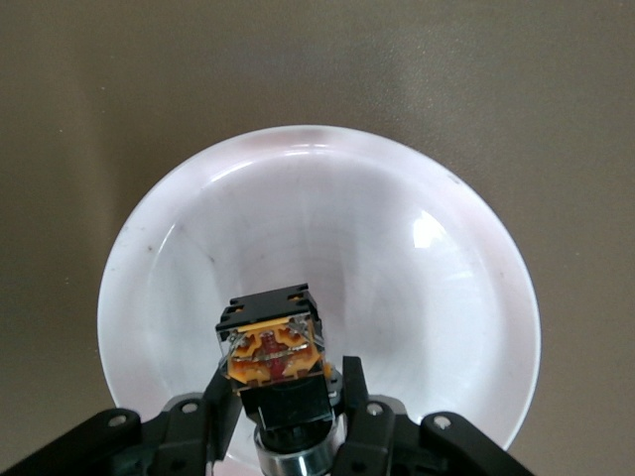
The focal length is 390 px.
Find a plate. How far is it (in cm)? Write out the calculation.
Location: (413, 270)
Opposite edges: (108, 262), (535, 296)
Span in pixels = √((535 - 108)² + (296 - 262)²) = 428 px
True span ≈ 17.4 cm
Depth = focal length · true span / span in pixels = 390 · 17.4 / 428 = 15.9 cm
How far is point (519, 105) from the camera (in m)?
0.151
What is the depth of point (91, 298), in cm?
18.5
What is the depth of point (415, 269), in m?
0.164
